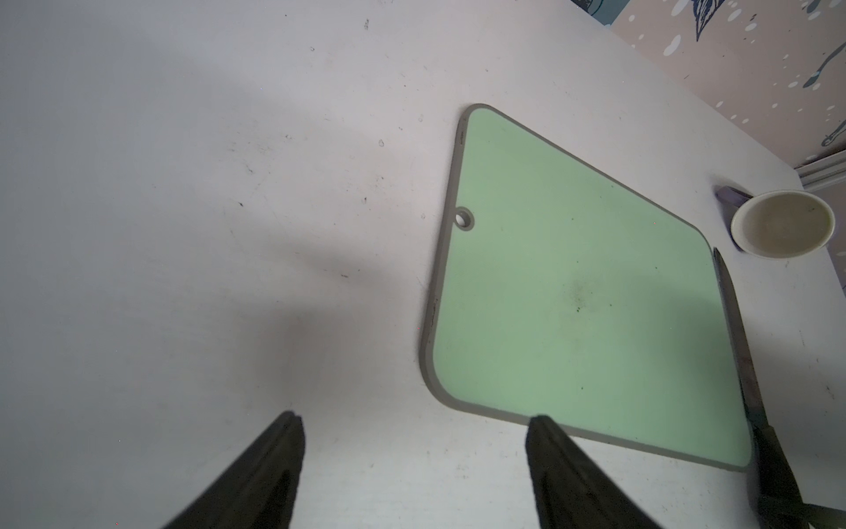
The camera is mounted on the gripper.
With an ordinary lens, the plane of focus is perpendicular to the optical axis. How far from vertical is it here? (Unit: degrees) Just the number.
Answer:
61
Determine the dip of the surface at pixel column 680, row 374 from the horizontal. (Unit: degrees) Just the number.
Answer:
1
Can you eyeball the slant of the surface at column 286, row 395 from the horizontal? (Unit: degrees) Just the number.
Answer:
0
